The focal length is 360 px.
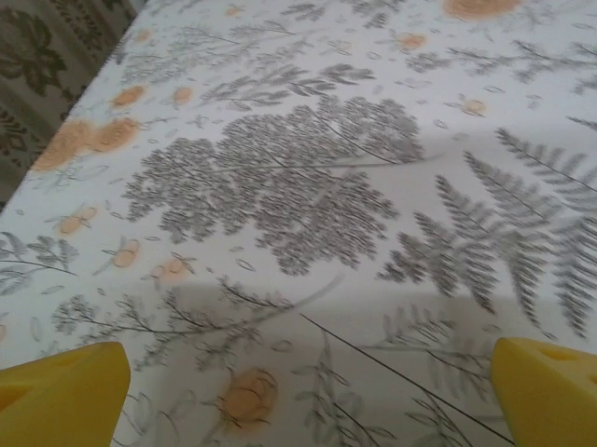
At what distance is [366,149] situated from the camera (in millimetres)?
175

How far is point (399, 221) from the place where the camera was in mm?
149

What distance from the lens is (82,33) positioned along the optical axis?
355 mm

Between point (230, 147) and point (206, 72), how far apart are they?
83mm

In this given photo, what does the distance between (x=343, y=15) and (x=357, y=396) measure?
236mm

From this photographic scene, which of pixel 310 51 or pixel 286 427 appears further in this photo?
pixel 310 51

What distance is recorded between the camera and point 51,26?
325mm

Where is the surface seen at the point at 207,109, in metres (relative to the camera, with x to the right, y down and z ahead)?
(-0.058, -0.071, 0.223)

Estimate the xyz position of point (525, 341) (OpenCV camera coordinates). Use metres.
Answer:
(0.052, 0.027, 0.084)

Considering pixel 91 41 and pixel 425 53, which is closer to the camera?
pixel 425 53

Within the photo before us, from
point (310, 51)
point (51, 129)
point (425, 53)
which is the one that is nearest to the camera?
point (425, 53)

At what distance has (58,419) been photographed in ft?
0.227

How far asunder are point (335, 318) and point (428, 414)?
0.139 ft

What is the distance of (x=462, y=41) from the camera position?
202 millimetres

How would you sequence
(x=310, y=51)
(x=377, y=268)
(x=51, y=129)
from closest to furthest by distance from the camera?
(x=377, y=268) → (x=310, y=51) → (x=51, y=129)

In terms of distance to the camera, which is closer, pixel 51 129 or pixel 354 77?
pixel 354 77

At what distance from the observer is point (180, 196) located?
0.613 ft

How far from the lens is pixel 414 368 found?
0.389 ft

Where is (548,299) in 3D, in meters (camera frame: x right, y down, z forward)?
(0.083, 0.025, 0.120)

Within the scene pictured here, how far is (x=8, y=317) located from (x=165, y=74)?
0.180 m

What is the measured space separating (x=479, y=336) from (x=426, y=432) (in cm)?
3.5

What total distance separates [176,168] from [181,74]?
92 millimetres

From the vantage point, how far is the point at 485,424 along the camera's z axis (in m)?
0.106
